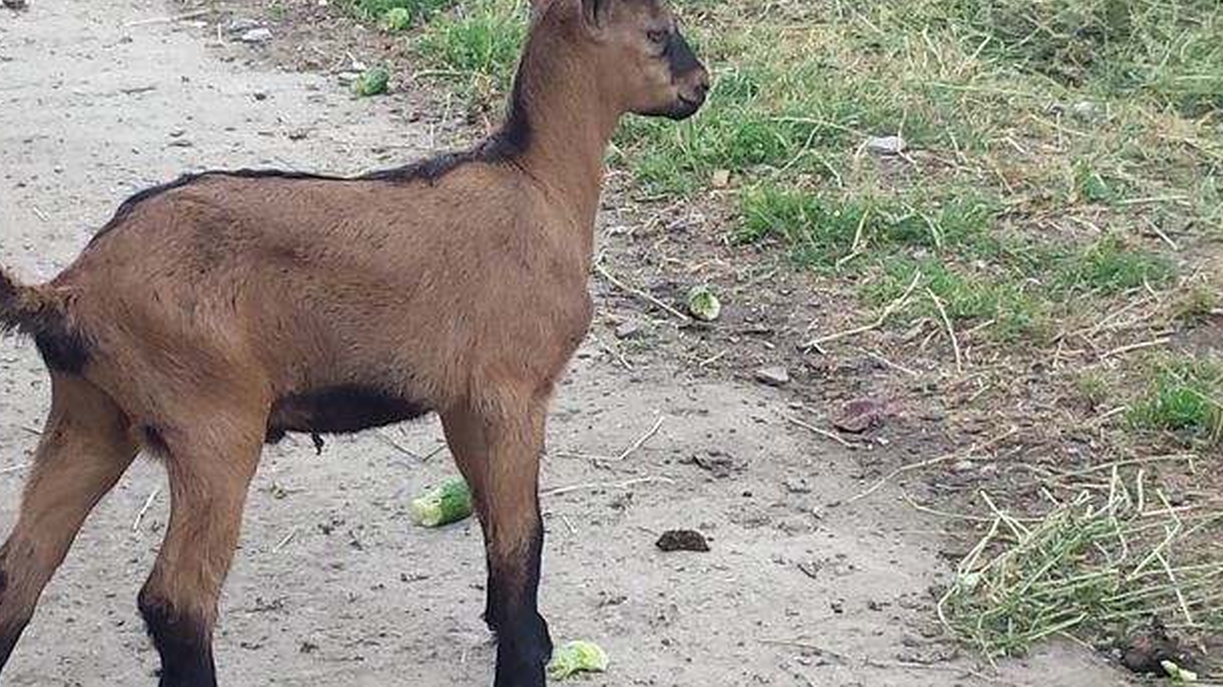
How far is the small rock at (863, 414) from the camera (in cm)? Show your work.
Edges: (836, 416), (884, 416)
Physical size: about 11.6 cm
Apparent size = 884 - 836 = 48 px
Focal length: about 2120 px
Depth = focal length * physical size / apparent size = 2120 * 11.6 / 48 = 512.3 cm
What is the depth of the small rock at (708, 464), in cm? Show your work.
Edges: (692, 453), (729, 474)
Physical size: about 9.9 cm
Apparent size = sqrt((729 - 692)^2 + (474 - 453)^2) = 43 px
Depth = focal length * physical size / apparent size = 2120 * 9.9 / 43 = 488.1 cm
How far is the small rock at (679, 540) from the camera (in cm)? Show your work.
Edges: (655, 540), (709, 541)
Physical size: about 11.5 cm
Apparent size = sqrt((709 - 655)^2 + (541 - 540)^2) = 54 px
Depth = focal length * physical size / apparent size = 2120 * 11.5 / 54 = 451.5 cm
